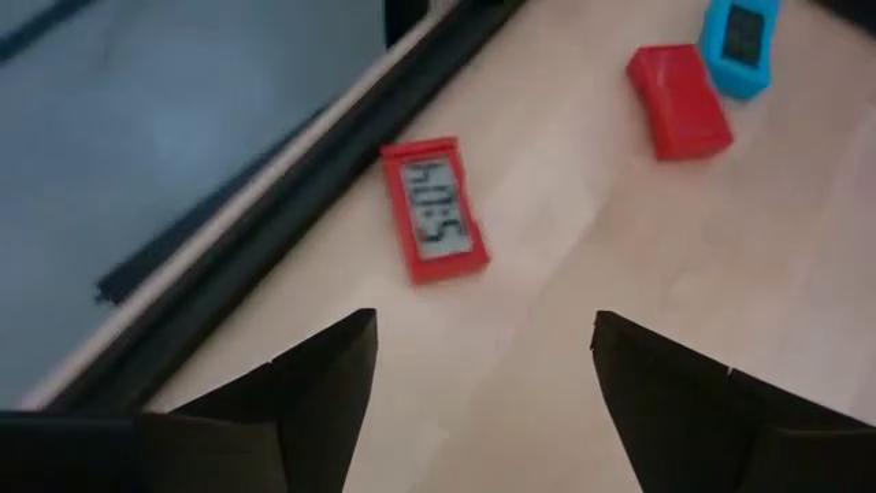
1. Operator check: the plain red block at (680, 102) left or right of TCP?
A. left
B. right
B. right
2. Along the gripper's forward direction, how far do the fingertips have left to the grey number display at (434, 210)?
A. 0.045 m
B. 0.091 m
B. 0.091 m
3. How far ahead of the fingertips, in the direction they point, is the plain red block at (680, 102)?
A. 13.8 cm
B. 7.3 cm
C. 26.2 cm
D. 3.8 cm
A. 13.8 cm
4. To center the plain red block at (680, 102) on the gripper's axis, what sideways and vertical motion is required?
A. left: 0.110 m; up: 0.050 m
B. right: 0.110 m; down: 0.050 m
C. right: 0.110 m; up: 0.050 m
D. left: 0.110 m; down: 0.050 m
C. right: 0.110 m; up: 0.050 m
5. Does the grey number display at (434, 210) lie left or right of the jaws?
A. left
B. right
A. left
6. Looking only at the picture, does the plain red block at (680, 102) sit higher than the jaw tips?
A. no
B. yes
B. yes
